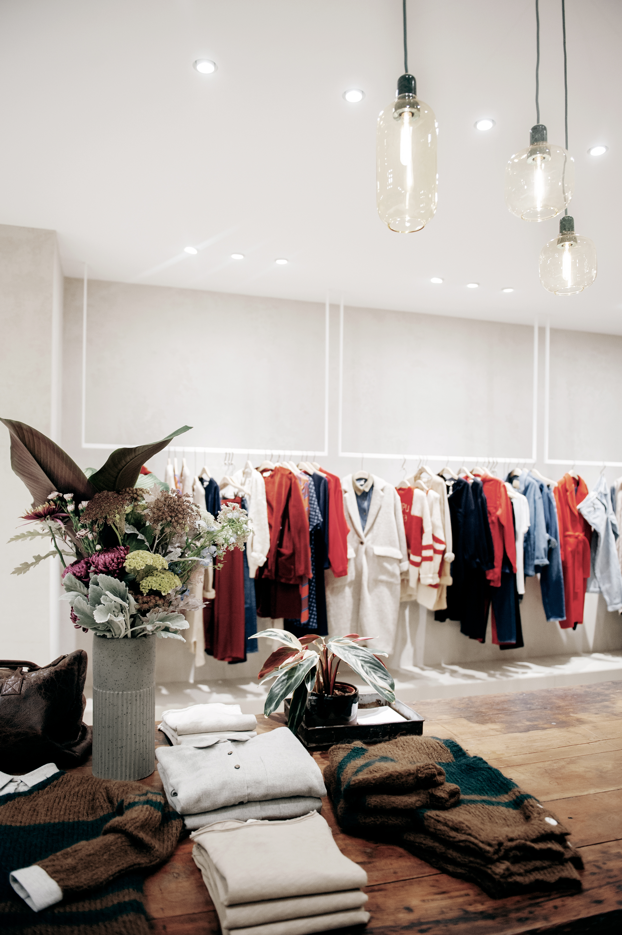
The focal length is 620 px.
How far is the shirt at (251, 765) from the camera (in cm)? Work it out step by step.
Edges: (162, 780), (314, 760)
Real span: about 30.7 cm
Span in pixels = sqrt((314 - 162)^2 + (780 - 760)^2) = 153 px
Depth = focal length * real span / span in pixels = 620 * 30.7 / 153 = 124.4 cm
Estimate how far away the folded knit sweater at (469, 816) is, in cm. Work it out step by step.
Edges: (328, 753), (582, 868)
Real span: about 48.9 cm
Span in pixels = sqrt((582 - 328)^2 + (868 - 753)^2) = 279 px
Depth = focal length * real span / span in pixels = 620 * 48.9 / 279 = 108.7 cm
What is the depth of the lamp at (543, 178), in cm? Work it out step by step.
Edges: (539, 124), (539, 221)
Real span: about 20.6 cm
Span in pixels = 221 - 124 = 97 px
Depth = focal length * real span / span in pixels = 620 * 20.6 / 97 = 131.7 cm
